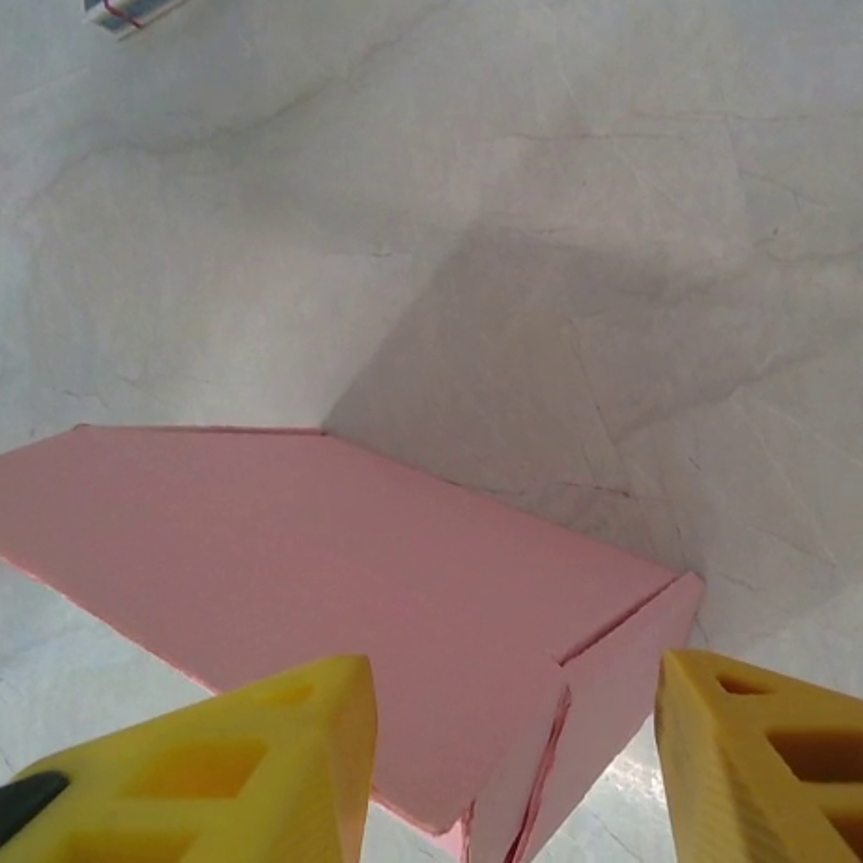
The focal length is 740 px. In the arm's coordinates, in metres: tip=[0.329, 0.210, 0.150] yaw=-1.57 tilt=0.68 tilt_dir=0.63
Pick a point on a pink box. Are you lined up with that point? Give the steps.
Pink box: pixel (245, 553)
Going straight down, the gripper lands at: (710, 564)
Gap right in the image ≈ -0.077 m
Gap up in the image ≈ 0.011 m
Image right, in the arm's axes = (cos(yaw), sin(yaw)) = (cos(-1.57), sin(-1.57)) = (0.001, -1.000)
Image up, in the arm's axes = (-sin(yaw), cos(yaw)) = (1.000, 0.001)
Move = gap right × image right + gap up × image up = -0.077 × (0.001, -1.000) + 0.011 × (1.000, 0.001) = (0.011, 0.077) m
New position = tip + move = (0.329, 0.210) + (0.011, 0.077) = (0.340, 0.287) m
Distance to move = √(0.011² + 0.077²) = 0.078 m
Lined up (within 0.02 m)? 0.078 ≥ 0.02, so no
